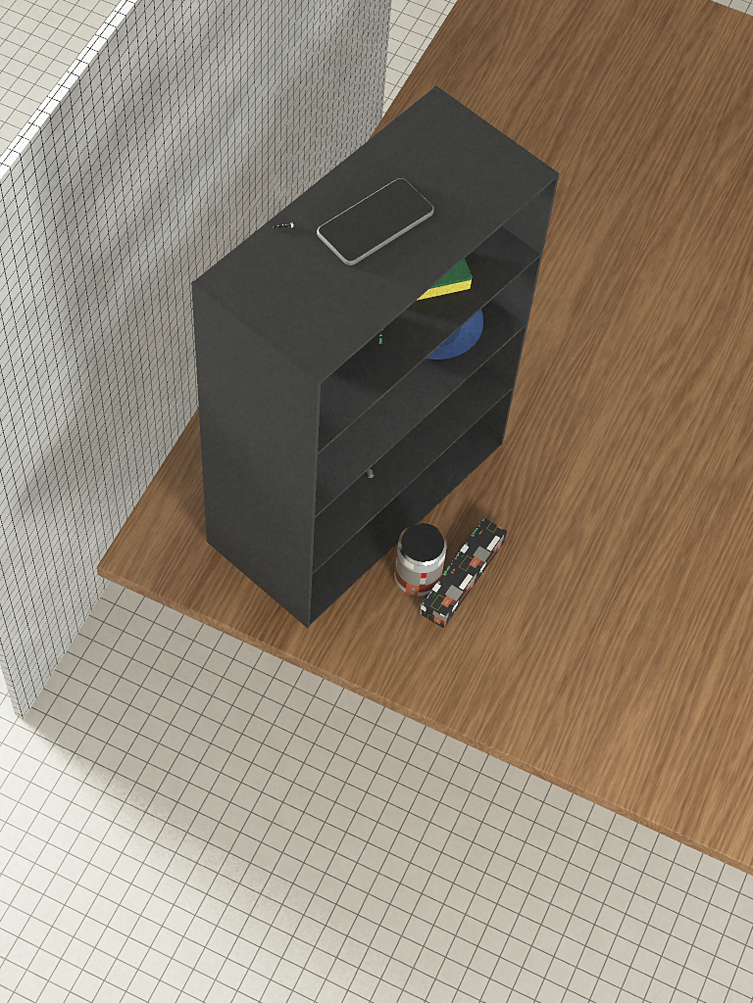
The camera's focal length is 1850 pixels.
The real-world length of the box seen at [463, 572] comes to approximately 0.2 metres.
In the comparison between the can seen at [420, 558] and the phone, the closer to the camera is the phone.
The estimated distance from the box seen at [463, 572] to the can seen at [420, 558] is 0.1 metres.
